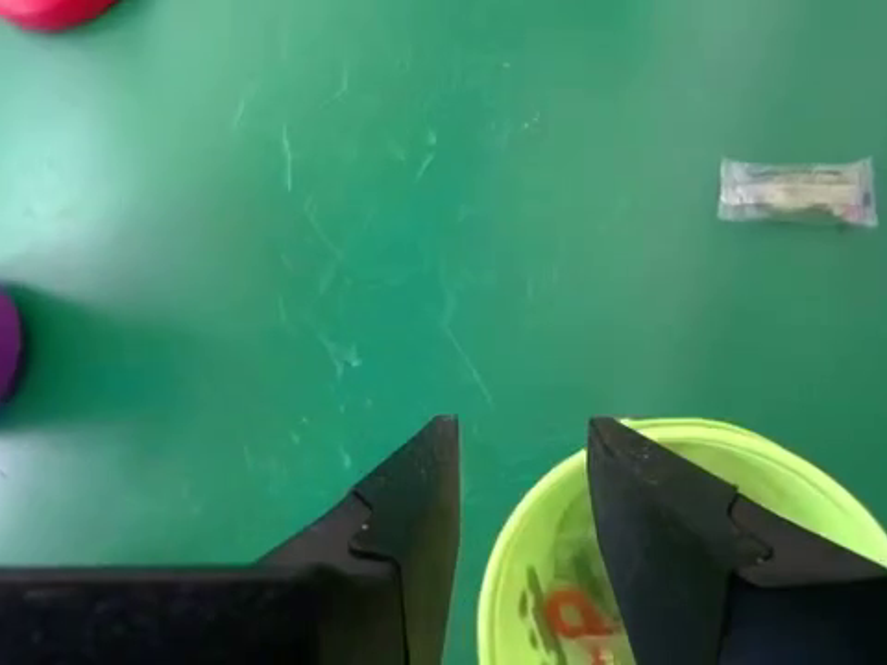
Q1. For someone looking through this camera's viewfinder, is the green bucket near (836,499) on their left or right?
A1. Right.

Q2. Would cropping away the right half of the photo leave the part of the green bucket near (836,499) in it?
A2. No.

